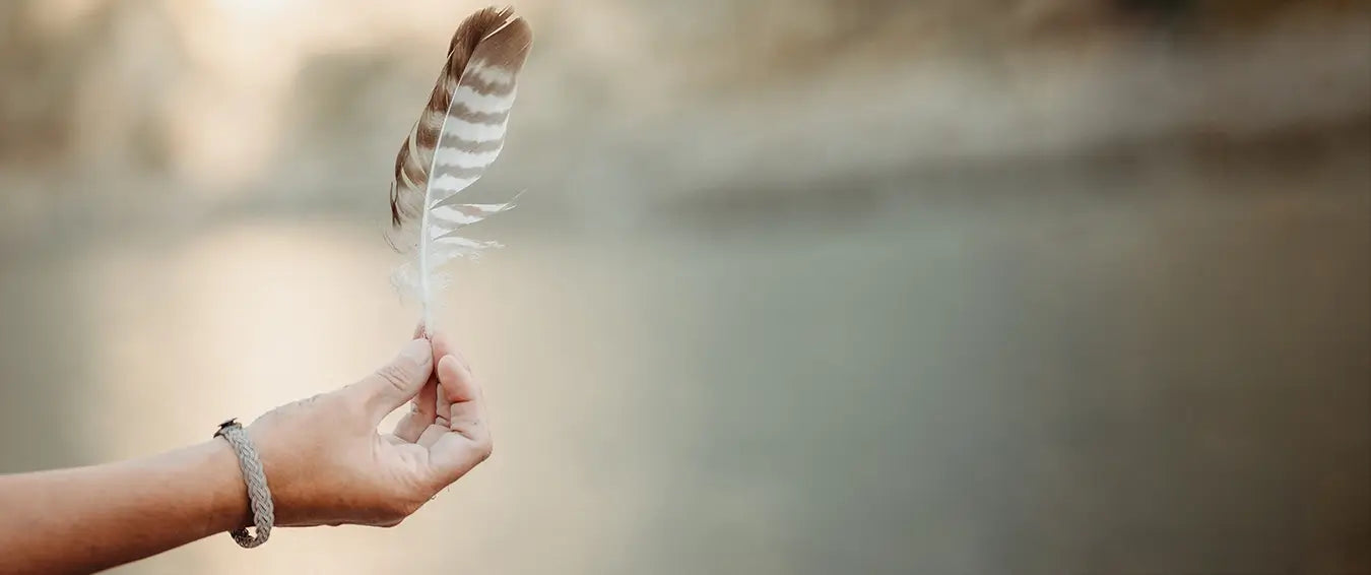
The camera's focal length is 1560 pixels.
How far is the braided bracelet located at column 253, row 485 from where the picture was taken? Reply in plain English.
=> 0.784 m, roughly.
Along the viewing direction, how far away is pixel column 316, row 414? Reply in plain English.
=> About 0.806 m from the camera.
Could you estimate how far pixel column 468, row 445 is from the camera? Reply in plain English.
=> Approximately 0.880 m.
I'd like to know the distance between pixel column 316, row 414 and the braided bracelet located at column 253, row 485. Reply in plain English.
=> Roughly 0.048 m.
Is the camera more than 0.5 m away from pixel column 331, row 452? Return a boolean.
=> true
